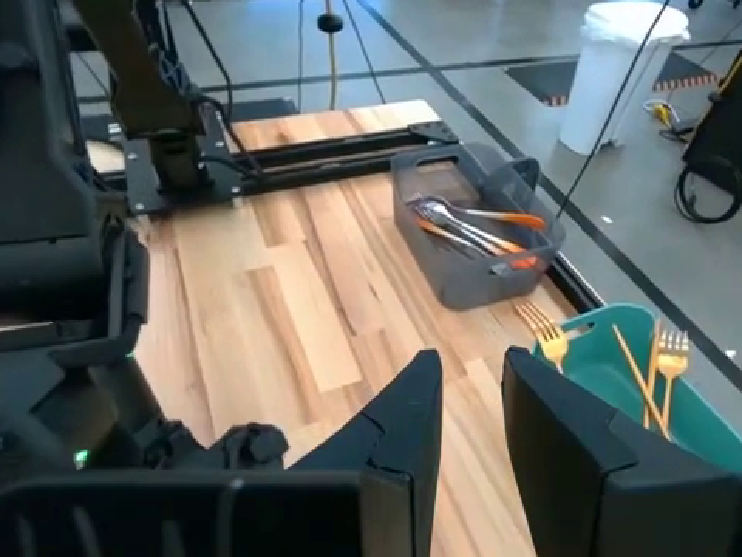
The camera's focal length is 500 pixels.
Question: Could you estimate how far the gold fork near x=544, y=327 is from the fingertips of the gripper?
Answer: 33.6 centimetres

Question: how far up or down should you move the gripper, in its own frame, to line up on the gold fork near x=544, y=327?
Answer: down: 13.4 centimetres

